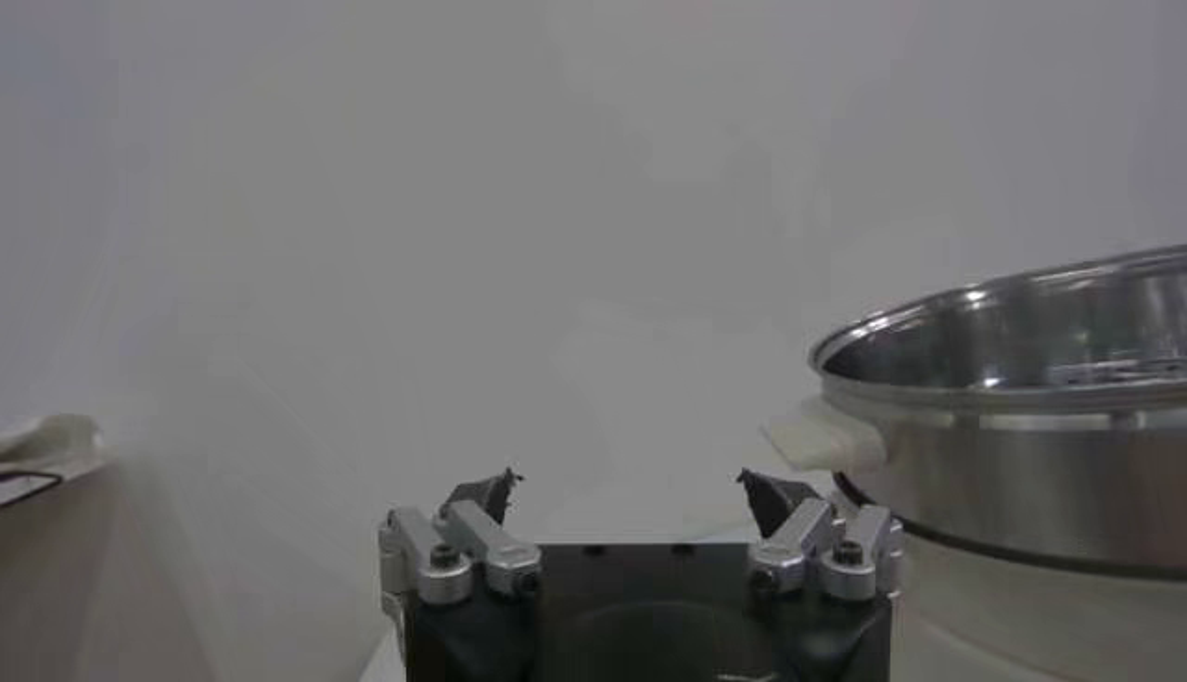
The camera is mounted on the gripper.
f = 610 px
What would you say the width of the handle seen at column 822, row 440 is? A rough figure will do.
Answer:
63mm
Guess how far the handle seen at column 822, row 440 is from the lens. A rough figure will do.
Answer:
317mm
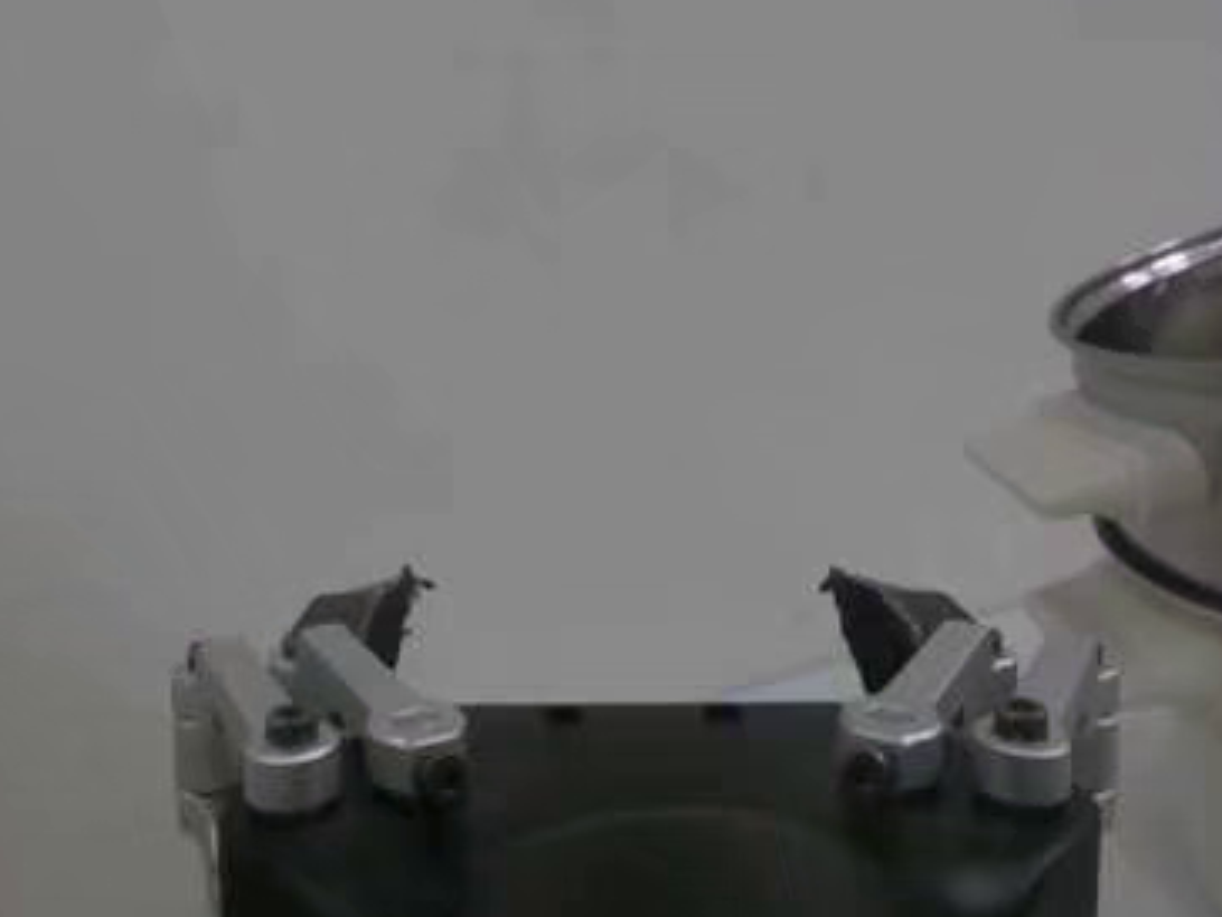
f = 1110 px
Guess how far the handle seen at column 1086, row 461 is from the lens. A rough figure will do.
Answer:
327mm
